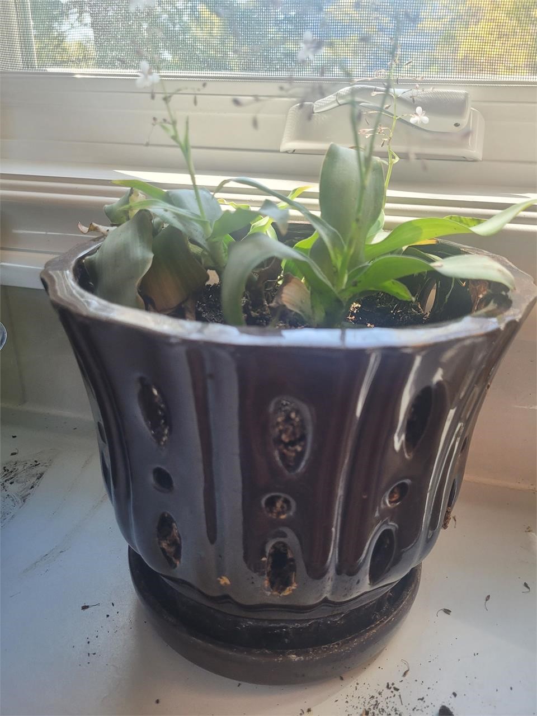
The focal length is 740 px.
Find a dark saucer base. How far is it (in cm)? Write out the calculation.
Location: (262, 634)
Edge pixels: (150, 621), (386, 640)
Size in the image = sqrt((386 - 150)^2 + (640 - 621)^2) = 237 px
Real size ≈ 10.8 cm
Distance = focal length * real size / size in the image = 740 * 10.8 / 237 = 33.7 cm
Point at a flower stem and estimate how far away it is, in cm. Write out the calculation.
Location: (182, 146)
Edge pixels: (160, 77), (205, 217)
Size in the image = sqrt((205 - 160)^2 + (217 - 77)^2) = 147 px
Real size ≈ 5.8 cm
Distance = focal length * real size / size in the image = 740 * 5.8 / 147 = 29.2 cm
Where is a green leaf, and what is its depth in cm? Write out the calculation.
Location: (421, 265)
Edge pixels: (349, 276), (505, 268)
Size in the image = sqrt((505 - 349)^2 + (276 - 268)^2) = 156 px
Real size ≈ 6.1 cm
Distance = focal length * real size / size in the image = 740 * 6.1 / 156 = 28.9 cm
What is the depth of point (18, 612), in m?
0.383
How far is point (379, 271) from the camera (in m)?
0.294
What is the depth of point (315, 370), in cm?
25.0
